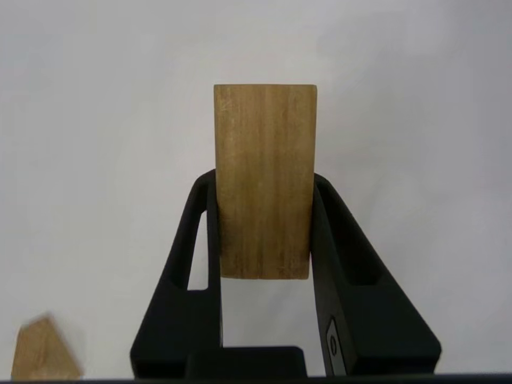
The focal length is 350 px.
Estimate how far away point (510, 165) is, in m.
0.186
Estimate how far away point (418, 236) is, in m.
0.196
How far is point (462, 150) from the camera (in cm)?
18.8
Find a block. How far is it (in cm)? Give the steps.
Position in the image: (265, 113)
Opposite edges: (265, 85), (265, 278)
Span in pixels = 278 - 85 = 193 px
Physical span ≈ 6.0 cm
Depth = focal length · physical span / span in pixels = 350 · 6.0 / 193 = 10.9 cm
